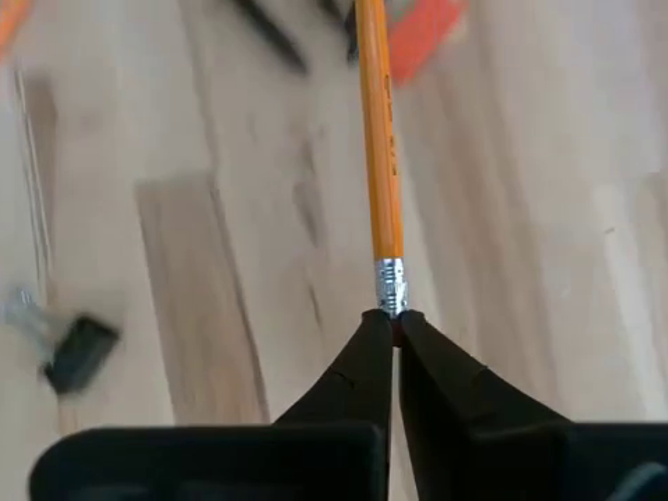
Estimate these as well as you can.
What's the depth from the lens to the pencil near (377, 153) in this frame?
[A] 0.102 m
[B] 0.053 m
[A] 0.102 m
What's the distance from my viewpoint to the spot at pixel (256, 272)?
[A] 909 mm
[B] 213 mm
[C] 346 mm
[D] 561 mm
[B] 213 mm
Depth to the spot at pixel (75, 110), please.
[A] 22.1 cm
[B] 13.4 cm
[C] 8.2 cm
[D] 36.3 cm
[A] 22.1 cm
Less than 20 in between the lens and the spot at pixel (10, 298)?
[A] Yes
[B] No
[A] Yes
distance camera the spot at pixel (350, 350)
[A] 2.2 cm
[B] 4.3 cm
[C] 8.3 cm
[C] 8.3 cm
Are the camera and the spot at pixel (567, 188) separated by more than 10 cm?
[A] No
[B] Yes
[B] Yes
